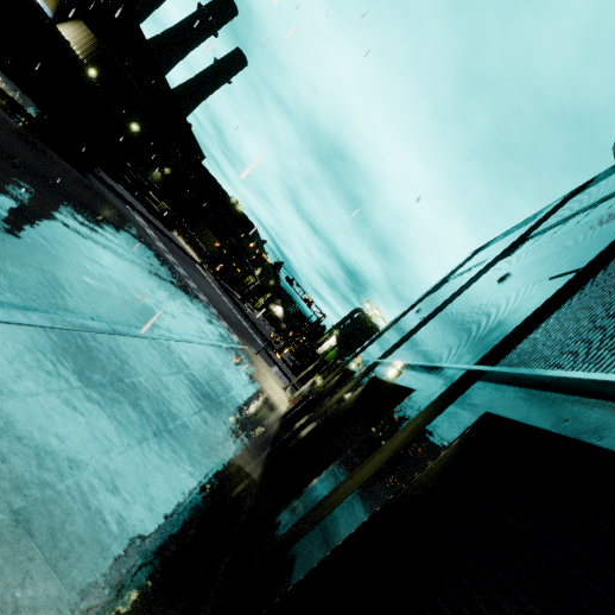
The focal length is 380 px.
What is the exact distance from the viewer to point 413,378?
881cm

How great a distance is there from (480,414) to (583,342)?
58.6 inches

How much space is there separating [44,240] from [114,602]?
30.1 ft

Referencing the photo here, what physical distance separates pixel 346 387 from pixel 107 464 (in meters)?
9.46

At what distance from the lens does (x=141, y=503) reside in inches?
210

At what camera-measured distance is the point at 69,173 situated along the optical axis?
19195 millimetres

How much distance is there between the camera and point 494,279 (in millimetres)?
11990

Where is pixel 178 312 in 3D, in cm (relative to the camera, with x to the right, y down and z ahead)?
(-619, 27, 1814)

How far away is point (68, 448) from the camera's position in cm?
484

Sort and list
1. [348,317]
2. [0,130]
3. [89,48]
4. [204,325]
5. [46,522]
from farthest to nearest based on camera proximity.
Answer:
[348,317]
[89,48]
[204,325]
[0,130]
[46,522]

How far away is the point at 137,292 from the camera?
1422cm

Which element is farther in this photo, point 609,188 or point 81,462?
point 609,188

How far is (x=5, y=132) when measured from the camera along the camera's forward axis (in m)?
14.2

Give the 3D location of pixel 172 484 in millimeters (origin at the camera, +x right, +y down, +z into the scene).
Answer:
(-2262, 2974, 6365)

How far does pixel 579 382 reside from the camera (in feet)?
11.6

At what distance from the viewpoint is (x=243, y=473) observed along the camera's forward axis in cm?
965

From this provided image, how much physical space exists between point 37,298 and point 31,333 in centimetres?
190

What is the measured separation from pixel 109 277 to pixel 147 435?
25.1 feet

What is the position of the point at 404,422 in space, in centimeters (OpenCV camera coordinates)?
(152, 181, 602)

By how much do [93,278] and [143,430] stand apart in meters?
6.27

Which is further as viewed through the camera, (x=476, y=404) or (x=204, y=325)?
(x=204, y=325)

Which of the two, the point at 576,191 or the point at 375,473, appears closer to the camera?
the point at 375,473

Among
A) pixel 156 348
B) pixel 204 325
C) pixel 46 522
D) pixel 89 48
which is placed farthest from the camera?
pixel 89 48
